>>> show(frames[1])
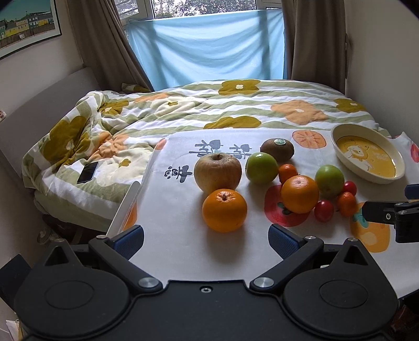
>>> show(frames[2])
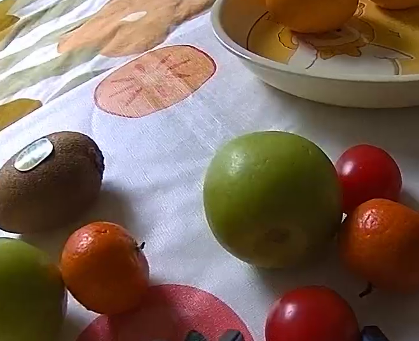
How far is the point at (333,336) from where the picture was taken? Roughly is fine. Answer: 129 mm.
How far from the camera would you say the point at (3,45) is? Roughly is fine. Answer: 923 mm.
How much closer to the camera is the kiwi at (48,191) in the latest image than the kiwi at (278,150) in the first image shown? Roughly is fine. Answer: 121 mm.
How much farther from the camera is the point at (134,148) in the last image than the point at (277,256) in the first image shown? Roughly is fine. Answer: 37 mm.
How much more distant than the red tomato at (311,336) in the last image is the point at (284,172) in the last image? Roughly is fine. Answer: 35 mm.
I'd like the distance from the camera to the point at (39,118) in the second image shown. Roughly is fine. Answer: 320 mm.
